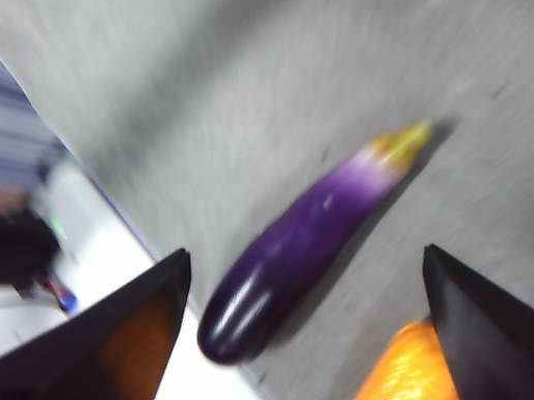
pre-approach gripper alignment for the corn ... right 5.0 cm, down 11.5 cm
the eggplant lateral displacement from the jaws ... left 0.5 cm
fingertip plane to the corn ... 7.4 cm
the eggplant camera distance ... 29.3 cm
